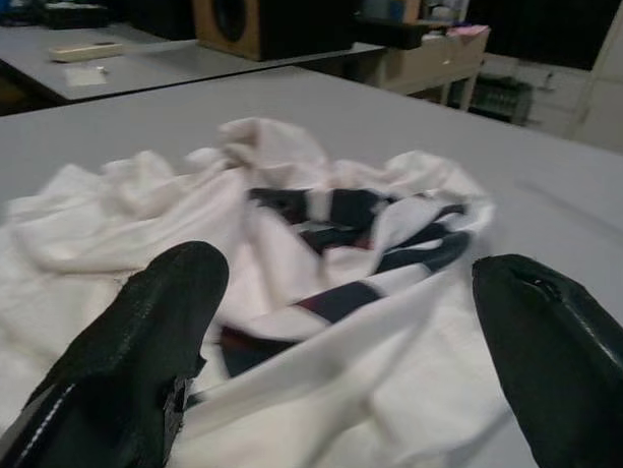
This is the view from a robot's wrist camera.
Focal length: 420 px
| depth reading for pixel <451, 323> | 22.6 centimeters |
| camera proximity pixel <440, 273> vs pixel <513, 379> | pixel <513, 379> |
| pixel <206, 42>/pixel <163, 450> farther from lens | pixel <206, 42> |
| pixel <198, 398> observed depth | 17.1 centimeters |
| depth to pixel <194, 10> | 84.3 centimeters |
